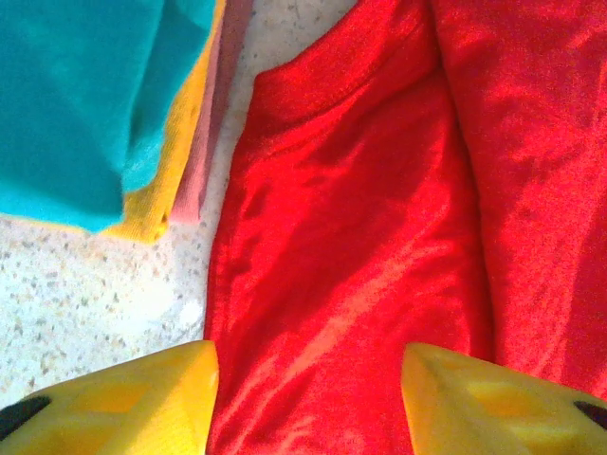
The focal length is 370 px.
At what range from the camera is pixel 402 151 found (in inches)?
5.81

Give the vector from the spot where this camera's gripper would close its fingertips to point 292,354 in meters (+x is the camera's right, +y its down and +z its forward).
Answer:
(-0.006, 0.025, 0.079)

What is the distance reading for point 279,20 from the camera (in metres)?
0.138

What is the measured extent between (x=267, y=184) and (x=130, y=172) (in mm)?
64

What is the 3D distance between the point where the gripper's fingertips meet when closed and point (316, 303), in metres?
0.072

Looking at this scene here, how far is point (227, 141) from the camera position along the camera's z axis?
0.147 meters

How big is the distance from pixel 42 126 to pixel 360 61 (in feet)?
0.353

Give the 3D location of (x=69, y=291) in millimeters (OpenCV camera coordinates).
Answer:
(-101, 28, 157)

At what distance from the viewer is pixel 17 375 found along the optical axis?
0.165 meters

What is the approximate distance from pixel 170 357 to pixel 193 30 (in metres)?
0.074

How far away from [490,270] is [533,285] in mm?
20

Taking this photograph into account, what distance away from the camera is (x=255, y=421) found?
0.178 metres

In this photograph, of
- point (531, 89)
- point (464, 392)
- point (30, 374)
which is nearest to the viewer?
point (464, 392)

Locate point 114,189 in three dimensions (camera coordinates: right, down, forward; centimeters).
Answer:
(-4.6, -0.9, 8.9)

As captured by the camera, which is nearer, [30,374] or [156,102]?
[156,102]

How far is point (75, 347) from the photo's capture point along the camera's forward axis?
16.4cm

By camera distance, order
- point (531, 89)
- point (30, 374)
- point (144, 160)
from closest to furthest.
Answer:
point (144, 160)
point (531, 89)
point (30, 374)

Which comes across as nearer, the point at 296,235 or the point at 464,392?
the point at 464,392

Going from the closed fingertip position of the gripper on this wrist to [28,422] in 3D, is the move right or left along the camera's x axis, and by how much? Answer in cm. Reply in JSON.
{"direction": "left", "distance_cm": 4.5}

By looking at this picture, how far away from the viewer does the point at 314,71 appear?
0.137 metres

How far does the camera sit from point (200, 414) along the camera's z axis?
3.23 inches

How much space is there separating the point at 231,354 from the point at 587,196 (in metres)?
0.170

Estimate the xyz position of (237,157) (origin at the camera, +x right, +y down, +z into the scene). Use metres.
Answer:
(-0.025, -0.026, 0.140)

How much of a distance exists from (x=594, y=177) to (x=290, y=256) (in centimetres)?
13.2

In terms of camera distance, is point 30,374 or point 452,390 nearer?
point 452,390

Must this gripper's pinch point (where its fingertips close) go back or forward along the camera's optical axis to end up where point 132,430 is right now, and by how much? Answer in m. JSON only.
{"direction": "back", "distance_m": 0.037}

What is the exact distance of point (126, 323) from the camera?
6.44 inches
